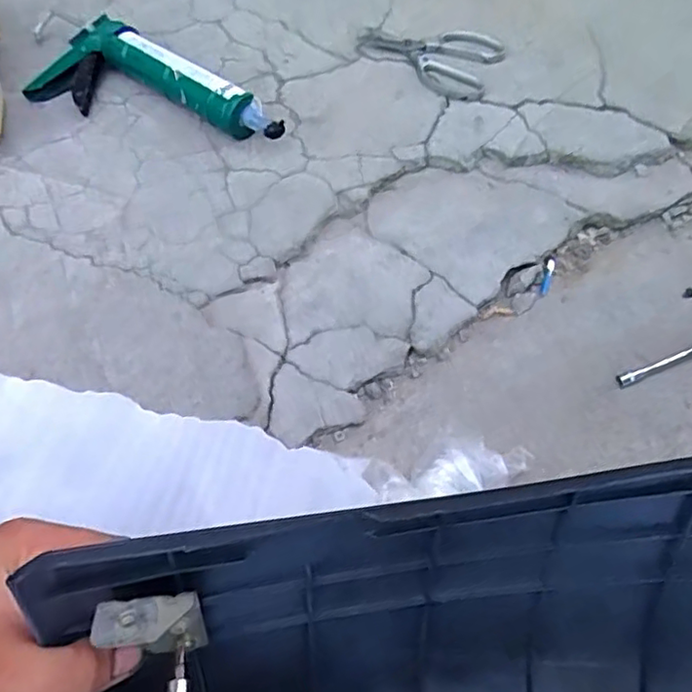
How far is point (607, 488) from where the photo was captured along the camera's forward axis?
0.270 m

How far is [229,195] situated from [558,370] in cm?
38.1

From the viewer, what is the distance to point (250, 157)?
696mm

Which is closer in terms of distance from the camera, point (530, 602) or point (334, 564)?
point (334, 564)

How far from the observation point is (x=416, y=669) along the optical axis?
1.113 feet

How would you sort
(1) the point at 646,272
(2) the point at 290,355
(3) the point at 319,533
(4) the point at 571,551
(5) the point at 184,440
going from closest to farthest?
(3) the point at 319,533 → (4) the point at 571,551 → (5) the point at 184,440 → (2) the point at 290,355 → (1) the point at 646,272

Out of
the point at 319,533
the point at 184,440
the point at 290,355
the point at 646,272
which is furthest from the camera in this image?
the point at 646,272

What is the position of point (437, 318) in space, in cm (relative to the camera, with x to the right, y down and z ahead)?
(8.8, -2.7, 60.5)

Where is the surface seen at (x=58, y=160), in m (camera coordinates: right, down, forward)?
(-0.320, -0.207, 0.696)

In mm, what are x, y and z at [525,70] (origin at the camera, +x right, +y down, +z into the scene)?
(223, -341, 775)

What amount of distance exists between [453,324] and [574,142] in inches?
11.07

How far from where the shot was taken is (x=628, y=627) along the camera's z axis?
1.047 feet

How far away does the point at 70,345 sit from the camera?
581mm

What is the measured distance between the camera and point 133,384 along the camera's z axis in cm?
55.8

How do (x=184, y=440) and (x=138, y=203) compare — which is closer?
(x=184, y=440)

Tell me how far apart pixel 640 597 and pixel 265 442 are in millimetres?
244

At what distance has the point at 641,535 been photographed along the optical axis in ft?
0.965

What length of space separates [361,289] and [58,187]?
349 millimetres

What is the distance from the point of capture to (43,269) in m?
0.621

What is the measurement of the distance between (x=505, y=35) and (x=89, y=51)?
51.2cm

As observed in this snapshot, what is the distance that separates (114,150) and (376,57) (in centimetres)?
33.5

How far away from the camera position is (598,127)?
718 millimetres

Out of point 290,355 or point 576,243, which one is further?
point 576,243
